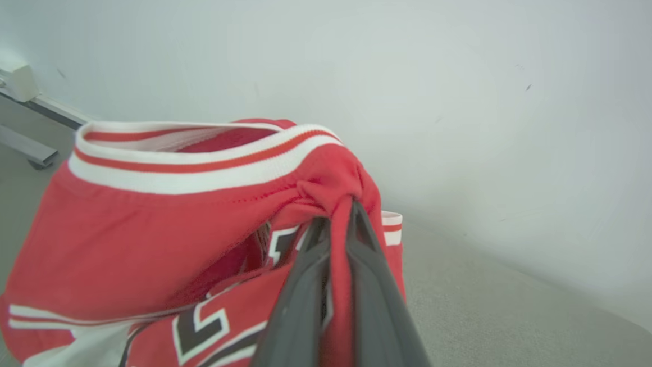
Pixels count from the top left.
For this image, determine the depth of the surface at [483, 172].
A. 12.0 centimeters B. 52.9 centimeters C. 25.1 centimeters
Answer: B
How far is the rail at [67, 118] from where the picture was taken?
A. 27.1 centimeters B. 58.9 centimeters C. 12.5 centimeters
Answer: B
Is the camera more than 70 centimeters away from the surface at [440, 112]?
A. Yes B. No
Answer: B
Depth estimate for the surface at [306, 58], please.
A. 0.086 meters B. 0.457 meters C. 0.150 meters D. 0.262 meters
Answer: B
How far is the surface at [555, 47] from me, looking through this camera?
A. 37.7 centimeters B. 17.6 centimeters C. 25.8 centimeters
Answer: A
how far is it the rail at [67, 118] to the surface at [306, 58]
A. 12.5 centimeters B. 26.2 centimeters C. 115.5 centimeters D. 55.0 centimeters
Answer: D
